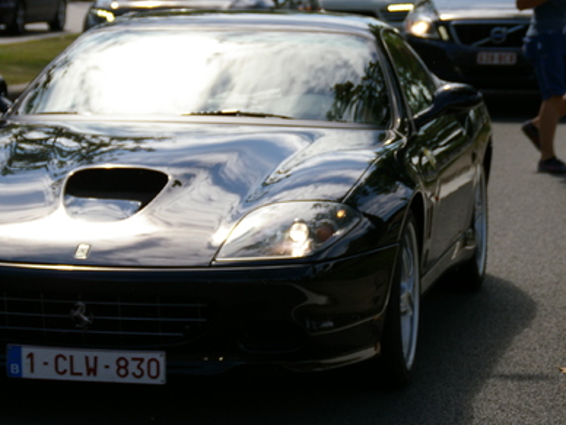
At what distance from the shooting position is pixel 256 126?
617 centimetres

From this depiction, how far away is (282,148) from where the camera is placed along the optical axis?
231 inches

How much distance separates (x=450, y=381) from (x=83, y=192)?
4.88 ft

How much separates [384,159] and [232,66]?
3.19ft

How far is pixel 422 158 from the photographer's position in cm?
628

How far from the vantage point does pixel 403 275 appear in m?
5.73

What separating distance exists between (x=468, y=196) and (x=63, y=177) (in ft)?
7.65

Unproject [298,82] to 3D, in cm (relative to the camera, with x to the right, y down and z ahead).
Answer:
(6, -51, 649)

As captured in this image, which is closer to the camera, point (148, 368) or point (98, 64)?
point (148, 368)

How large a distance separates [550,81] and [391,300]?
6744 mm

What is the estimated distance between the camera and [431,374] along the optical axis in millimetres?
5993

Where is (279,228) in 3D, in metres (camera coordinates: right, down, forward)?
(-0.01, 0.05, 5.20)

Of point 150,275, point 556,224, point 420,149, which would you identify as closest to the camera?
point 150,275

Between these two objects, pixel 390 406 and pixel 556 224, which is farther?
pixel 556 224

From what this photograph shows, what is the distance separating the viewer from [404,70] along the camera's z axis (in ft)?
22.9

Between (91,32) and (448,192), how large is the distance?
170 centimetres

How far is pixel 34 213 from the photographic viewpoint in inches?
208

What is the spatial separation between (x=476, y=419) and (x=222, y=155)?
125cm

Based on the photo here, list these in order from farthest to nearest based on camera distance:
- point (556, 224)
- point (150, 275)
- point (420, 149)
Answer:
point (556, 224) > point (420, 149) > point (150, 275)

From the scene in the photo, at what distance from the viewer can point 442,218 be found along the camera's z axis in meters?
6.54

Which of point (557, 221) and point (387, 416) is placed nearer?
point (387, 416)

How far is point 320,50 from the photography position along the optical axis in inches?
263

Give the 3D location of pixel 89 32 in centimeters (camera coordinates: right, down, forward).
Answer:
(-84, -78, 709)
